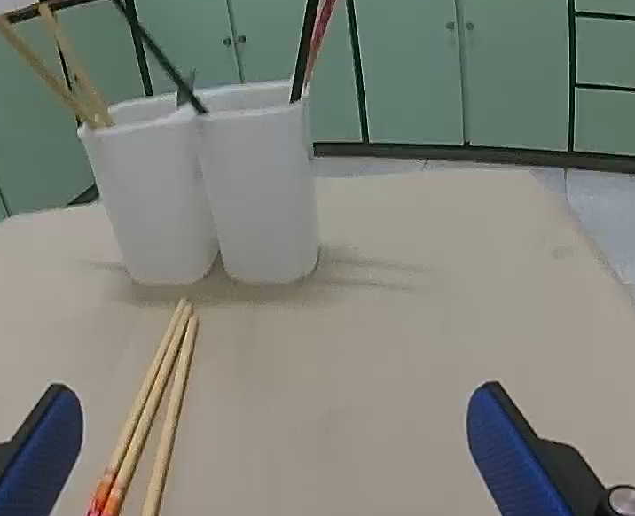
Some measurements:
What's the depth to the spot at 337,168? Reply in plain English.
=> The distance from the camera to the spot at 337,168 is 1.916 m.
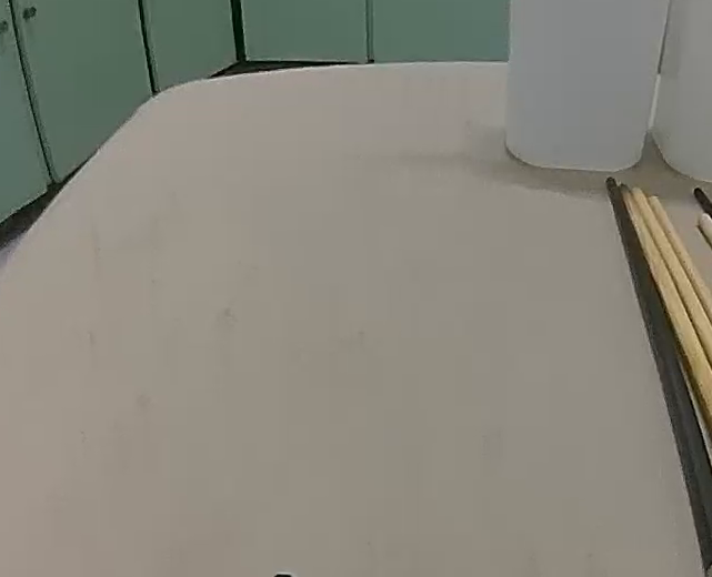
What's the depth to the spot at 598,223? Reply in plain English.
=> The distance from the camera to the spot at 598,223 is 0.260 m.
